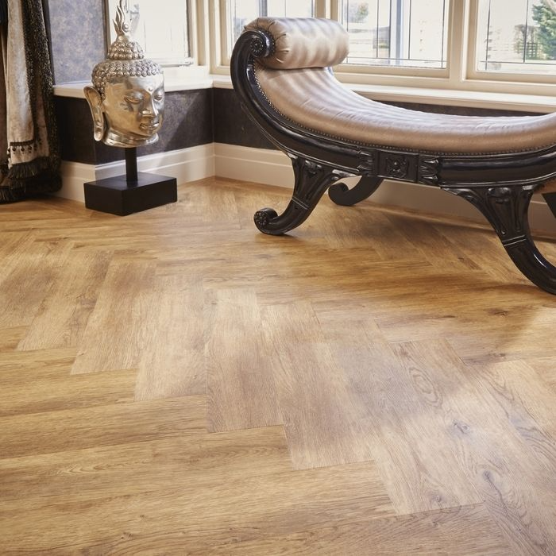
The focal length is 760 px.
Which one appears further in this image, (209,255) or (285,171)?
(285,171)

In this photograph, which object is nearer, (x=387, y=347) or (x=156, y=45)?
(x=387, y=347)

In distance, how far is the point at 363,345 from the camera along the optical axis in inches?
76.1

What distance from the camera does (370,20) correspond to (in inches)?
140

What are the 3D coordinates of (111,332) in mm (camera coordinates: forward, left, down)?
(2020, 441, 144)

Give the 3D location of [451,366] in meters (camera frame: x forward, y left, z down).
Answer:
(1.81, -0.41, 0.21)

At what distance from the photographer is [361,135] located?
2.51m

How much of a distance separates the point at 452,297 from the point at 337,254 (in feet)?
1.74

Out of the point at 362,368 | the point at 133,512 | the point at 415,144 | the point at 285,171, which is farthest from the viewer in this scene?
the point at 285,171

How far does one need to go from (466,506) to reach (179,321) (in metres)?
1.03

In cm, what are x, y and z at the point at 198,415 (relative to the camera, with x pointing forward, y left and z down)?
(159, 17, 29)

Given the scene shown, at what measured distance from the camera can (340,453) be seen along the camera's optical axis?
145cm

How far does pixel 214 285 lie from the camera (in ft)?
7.78

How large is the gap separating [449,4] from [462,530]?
260 cm

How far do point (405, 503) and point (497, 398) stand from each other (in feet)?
1.51

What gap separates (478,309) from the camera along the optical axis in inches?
85.7

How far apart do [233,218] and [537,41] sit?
143 cm

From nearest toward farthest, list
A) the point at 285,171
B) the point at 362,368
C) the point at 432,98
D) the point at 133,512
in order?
the point at 133,512 < the point at 362,368 < the point at 432,98 < the point at 285,171

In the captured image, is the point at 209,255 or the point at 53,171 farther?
the point at 53,171

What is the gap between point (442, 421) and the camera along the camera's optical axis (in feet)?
5.14

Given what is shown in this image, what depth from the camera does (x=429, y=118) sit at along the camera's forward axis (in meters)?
2.57

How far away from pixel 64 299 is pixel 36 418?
28.6 inches

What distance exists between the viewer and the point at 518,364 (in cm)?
182
